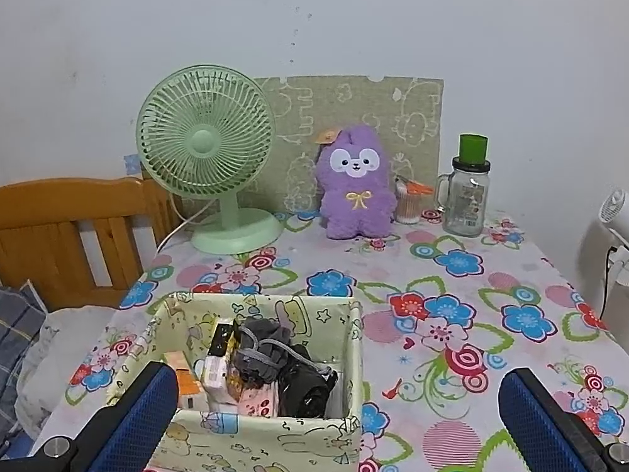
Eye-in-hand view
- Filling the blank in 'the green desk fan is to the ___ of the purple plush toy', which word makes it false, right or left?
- right
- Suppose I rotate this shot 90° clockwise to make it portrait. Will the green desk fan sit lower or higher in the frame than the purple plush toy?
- higher
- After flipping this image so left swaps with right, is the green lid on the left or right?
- left
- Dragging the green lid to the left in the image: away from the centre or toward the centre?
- toward the centre
